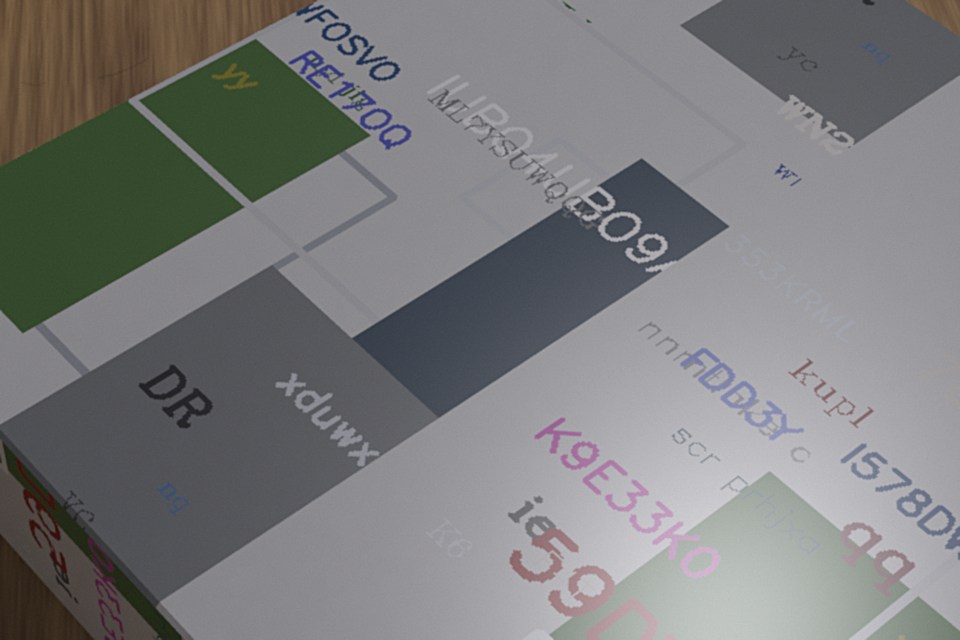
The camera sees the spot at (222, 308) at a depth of 36.0 cm.
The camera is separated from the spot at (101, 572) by 33.4 cm.
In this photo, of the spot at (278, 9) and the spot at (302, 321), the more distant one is the spot at (278, 9).
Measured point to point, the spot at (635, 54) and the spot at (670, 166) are 3.0 cm apart.
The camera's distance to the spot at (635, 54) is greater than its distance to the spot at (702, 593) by 8.1 cm.
